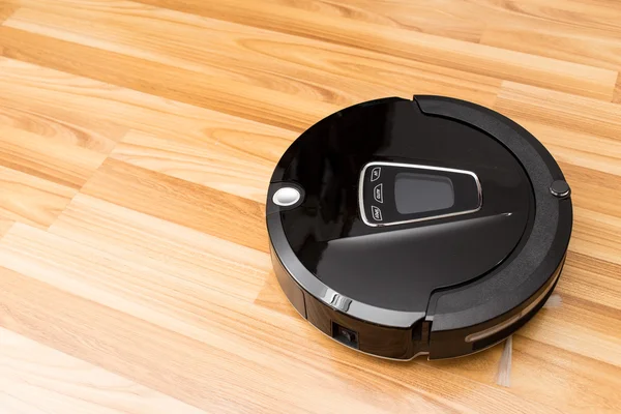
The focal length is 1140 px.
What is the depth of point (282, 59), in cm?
155.7
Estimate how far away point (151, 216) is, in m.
1.387
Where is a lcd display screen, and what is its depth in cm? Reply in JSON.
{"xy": [422, 193], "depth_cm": 127.4}
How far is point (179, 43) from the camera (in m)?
1.601
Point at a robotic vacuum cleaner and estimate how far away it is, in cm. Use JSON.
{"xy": [417, 227], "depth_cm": 124.4}
